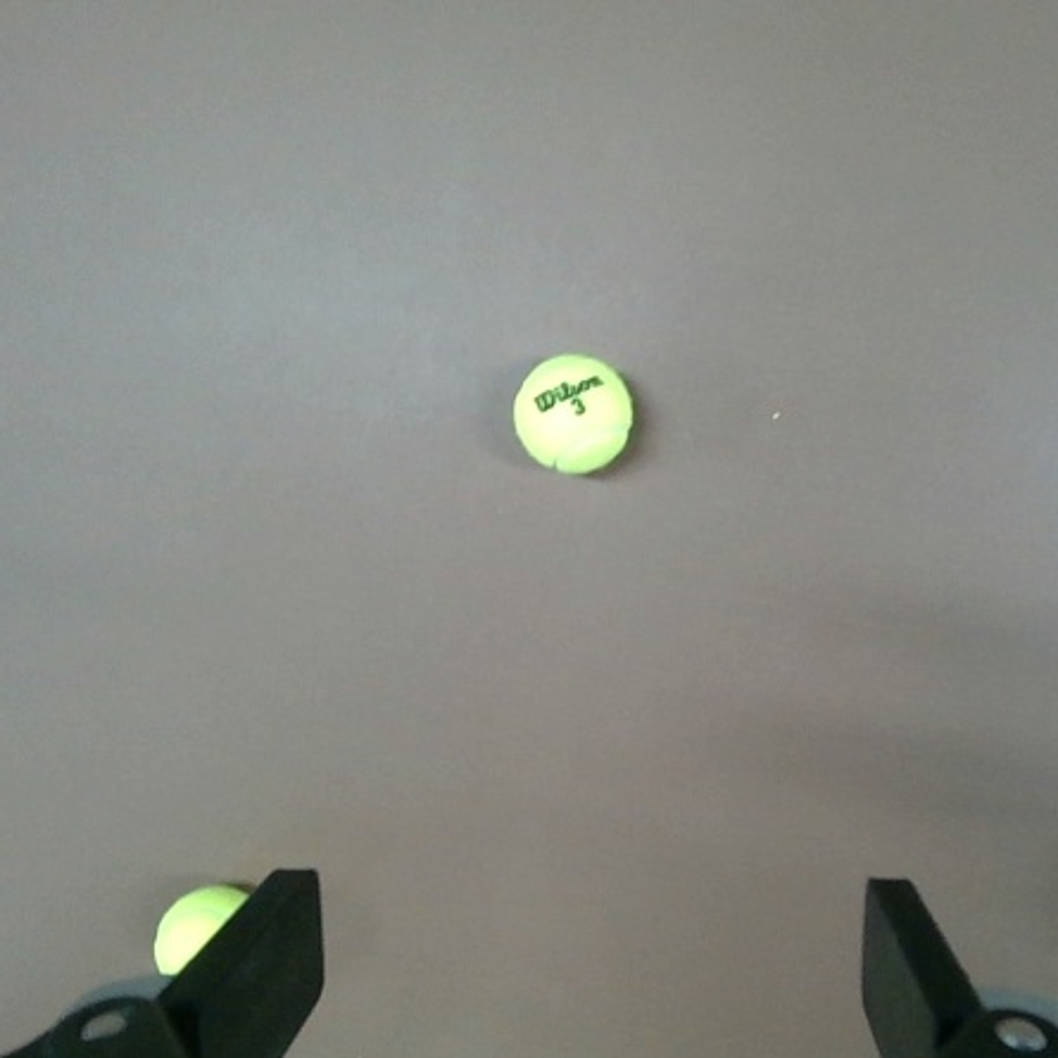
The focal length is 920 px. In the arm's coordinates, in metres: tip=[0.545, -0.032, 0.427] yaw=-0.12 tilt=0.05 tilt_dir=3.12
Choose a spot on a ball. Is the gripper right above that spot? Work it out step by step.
Ball: pixel (574, 410)
Going straight down, the gripper lands at: (668, 614)
Offset right in the picture ≈ -0.049 m
Offset up in the picture ≈ 0.125 m
Picture right, in the arm's axes = (cos(yaw), sin(yaw)) = (cos(-0.12), sin(-0.12)) = (0.993, -0.120)
Picture up, in the arm's axes = (-sin(yaw), cos(yaw)) = (0.120, 0.993)
Move = offset right * picture right + offset up * picture up = -0.049 * (0.993, -0.120) + 0.125 * (0.120, 0.993) = (-0.034, 0.130) m
Goal = tip + move = (0.545, -0.032) + (-0.034, 0.130) = (0.511, 0.098) m
Length of the move = sqrt((-0.034)^2 + 0.130^2) = 0.134 m
Lined up (within 0.02 m)? 0.134 >= 0.02, so no
